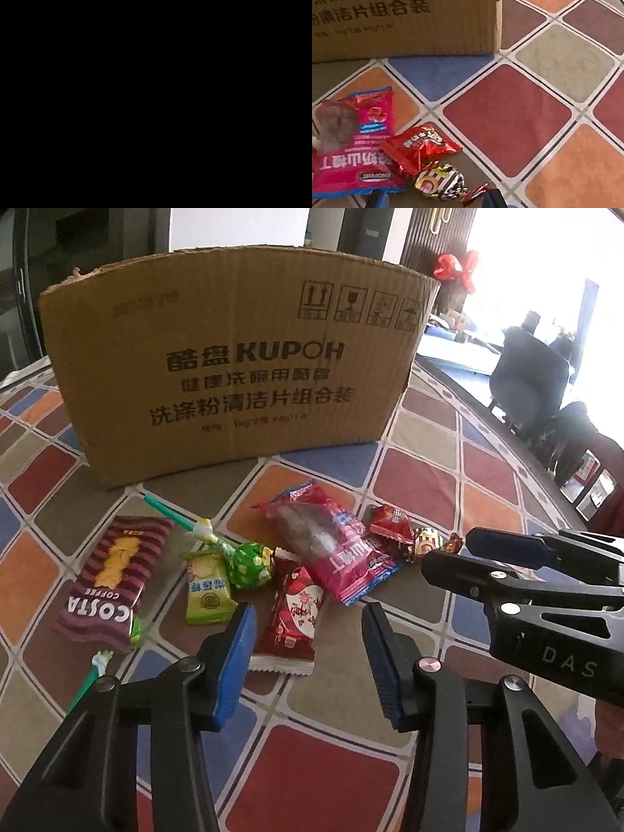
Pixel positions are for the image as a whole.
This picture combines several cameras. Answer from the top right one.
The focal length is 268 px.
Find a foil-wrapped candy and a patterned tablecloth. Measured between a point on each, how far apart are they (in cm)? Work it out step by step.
Foil-wrapped candy: at (440, 181), depth ≈ 13.6 cm
Patterned tablecloth: at (583, 198), depth ≈ 13.2 cm
Gap in the image plane ≈ 8.3 cm
Depth gap = 13.6 − 13.2 = 0.4 cm
Distance = √(gap in the image plane² + depth gap²) = √(8.3² + 0.4²) = 8.3 cm
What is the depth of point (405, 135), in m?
0.154
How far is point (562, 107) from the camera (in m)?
0.167
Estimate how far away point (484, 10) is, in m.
0.162
